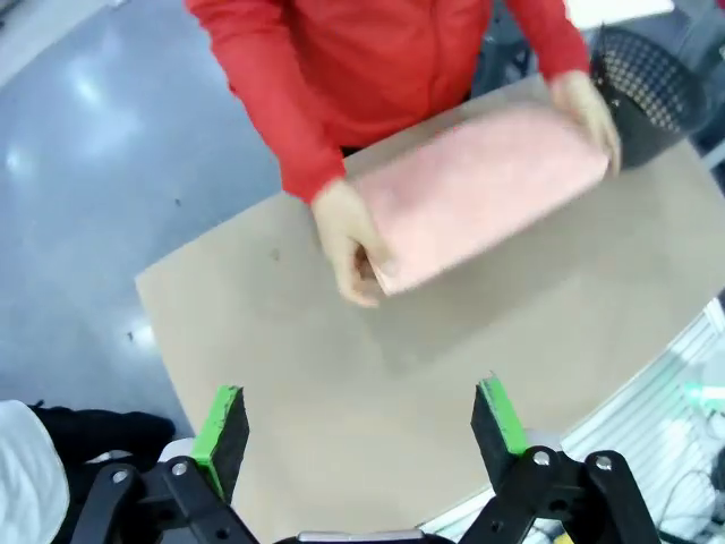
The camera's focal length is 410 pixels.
What's the distance to the spot at x=137, y=53 from the camera position? Answer: 193.3 centimeters
Please estimate how far the spot at x=280, y=75 lies from the spot at x=415, y=406. Answer: 50.6 centimeters
Checking: how far is the spot at x=395, y=416 from my camera right now? Answer: 60.7 centimeters
